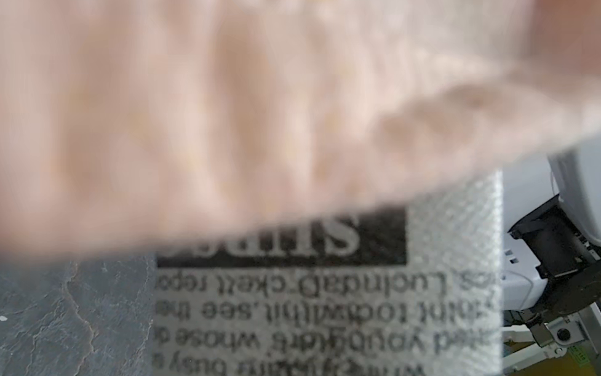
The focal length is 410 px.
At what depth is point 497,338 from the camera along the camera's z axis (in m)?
0.057

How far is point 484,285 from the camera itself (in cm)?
5.7

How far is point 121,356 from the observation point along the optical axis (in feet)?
1.121

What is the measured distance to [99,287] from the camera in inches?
14.58

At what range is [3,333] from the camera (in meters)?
0.281

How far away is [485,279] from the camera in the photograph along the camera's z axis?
57mm

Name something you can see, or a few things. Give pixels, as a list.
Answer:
- cloth (118, 68)
